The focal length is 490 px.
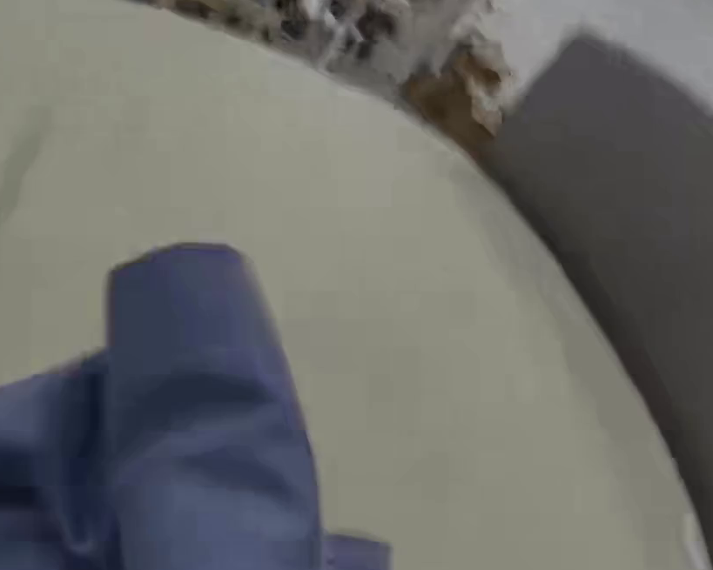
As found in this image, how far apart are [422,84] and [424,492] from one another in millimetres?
6102

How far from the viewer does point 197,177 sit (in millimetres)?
411

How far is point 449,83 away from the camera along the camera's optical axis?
550.9 cm

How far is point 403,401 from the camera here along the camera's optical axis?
0.34 metres

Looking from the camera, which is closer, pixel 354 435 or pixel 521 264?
pixel 354 435

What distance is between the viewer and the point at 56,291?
0.23 metres

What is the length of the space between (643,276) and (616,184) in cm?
21.3

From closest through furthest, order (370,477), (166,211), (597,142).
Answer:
1. (370,477)
2. (166,211)
3. (597,142)

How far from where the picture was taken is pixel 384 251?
19.69 inches

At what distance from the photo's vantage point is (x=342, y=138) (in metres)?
0.73

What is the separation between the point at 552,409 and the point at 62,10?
2.942 feet

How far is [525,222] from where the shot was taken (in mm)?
1106

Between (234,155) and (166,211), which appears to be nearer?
(166,211)

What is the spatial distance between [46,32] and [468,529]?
0.74 m

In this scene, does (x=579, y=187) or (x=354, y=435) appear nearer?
(x=354, y=435)

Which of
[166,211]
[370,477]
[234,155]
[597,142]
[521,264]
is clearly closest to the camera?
[370,477]

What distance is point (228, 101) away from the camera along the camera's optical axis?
24.02 inches

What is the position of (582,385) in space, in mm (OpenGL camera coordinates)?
(294, -108, -599)

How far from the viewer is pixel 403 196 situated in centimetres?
67.7

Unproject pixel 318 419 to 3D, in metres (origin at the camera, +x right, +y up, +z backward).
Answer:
(-0.021, -0.076, -0.274)

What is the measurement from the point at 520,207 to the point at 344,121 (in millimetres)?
542

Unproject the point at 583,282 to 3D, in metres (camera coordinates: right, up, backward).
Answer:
(0.467, 0.030, -0.982)

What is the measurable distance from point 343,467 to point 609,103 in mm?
1112
